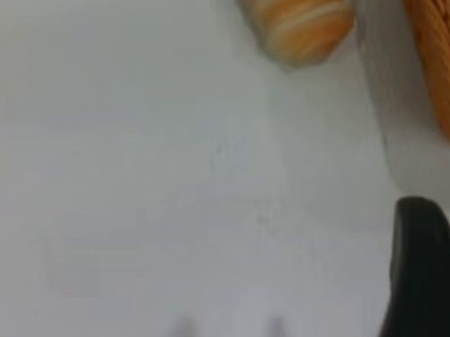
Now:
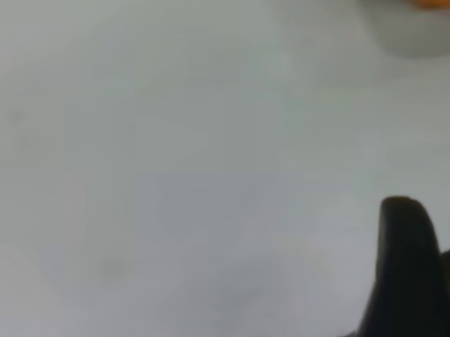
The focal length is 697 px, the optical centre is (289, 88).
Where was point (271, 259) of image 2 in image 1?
out of view
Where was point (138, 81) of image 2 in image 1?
[82, 159]
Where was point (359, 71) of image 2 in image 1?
[362, 206]
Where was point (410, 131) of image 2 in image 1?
hidden
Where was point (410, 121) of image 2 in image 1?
hidden
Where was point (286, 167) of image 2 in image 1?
[246, 316]
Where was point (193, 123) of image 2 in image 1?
[140, 231]
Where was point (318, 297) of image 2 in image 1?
out of view
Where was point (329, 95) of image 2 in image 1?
[319, 230]
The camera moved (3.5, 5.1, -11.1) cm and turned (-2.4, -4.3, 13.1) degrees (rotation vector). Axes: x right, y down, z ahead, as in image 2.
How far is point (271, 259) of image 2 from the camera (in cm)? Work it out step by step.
Same point in image 1: out of view, so can't triangulate
Estimated depth: about 47.7 cm
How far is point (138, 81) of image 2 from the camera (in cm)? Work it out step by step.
Same point in image 1: (82, 159)
Lens distortion: small
Without the rotation = (82, 159) rotated by (2.4, 4.3, -13.1) degrees = (156, 167)
Disparity in y = 167 - 81 = 86 px
Pixels from centre = 167 - 88 = 79 px
Depth = (focal length * move down - pixels from centre * move ahead) / disparity = (697 * 5.1 - 79 * (-11.1)) / 86 = (3554.7 - (-876.9)) / 86 = 4431.6 / 86 = 51.5 cm
